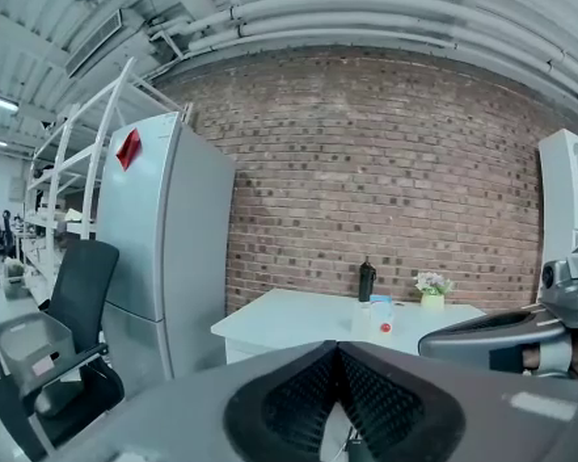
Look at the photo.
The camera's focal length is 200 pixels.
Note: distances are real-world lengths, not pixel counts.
Input: Determine the distance from the spot at pixel (323,204) to the spot at pixel (444,231). A rough figure will do. Use a full sentence.
Output: Measured point to point, the spot at pixel (323,204) and the spot at pixel (444,231) are 73 cm apart.
Input: I want to know how far the spot at pixel (298,274) is from the spot at pixel (185,341). A rough figure will do. Use a full sentence.
Output: The distance from the spot at pixel (298,274) to the spot at pixel (185,341) is 69 cm.
Input: For this image, determine the depth of the spot at pixel (444,231). A rough figure will do. Use a full sentence.
Output: The estimated depth of the spot at pixel (444,231) from the camera is 91 cm.
Input: Give me the direct distance from the spot at pixel (399,215) to the spot at pixel (366,242). A rough figure will do. Use a full sentence.
Output: The distance of the spot at pixel (399,215) from the spot at pixel (366,242) is about 24 cm.
